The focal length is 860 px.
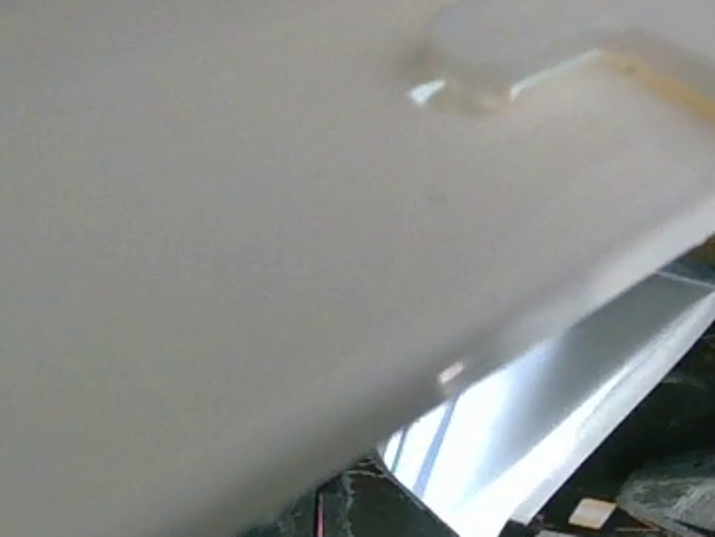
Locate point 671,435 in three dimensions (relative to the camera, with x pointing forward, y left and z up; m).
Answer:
(0.197, -0.072, -0.038)

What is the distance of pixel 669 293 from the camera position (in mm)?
178

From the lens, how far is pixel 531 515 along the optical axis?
0.672ft

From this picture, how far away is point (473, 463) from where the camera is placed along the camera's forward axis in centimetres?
18.1

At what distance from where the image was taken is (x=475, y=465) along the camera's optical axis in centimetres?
18.1

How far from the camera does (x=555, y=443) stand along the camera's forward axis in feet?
0.623

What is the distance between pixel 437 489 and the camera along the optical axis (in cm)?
17.9

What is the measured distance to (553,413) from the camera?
18.4 centimetres

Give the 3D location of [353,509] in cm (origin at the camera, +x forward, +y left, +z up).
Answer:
(9.4, 0.0, -2.7)

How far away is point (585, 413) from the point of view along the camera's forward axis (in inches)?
7.40

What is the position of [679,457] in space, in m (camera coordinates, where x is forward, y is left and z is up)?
(0.197, -0.074, -0.043)

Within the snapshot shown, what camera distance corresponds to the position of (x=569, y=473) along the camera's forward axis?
0.657 ft
